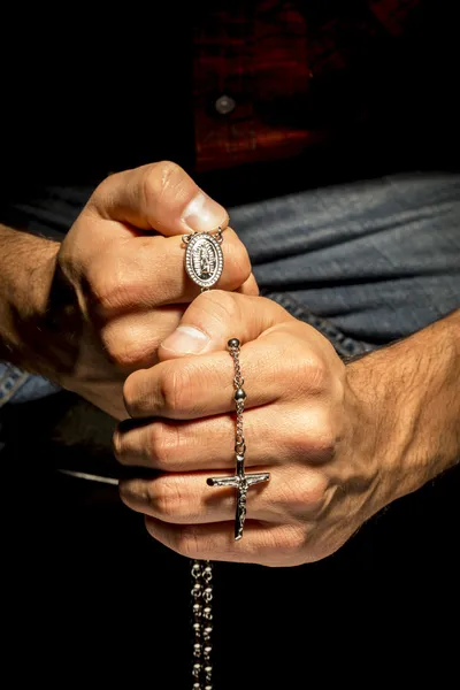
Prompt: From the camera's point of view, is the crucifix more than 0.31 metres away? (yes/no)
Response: Yes.

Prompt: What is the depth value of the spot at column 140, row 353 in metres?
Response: 0.423

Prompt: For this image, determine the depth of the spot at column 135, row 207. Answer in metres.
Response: 0.414

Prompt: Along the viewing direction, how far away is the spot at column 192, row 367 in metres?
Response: 0.382

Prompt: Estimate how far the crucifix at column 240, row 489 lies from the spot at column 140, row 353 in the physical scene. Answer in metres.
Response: 0.072

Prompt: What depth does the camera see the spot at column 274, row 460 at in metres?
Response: 0.399

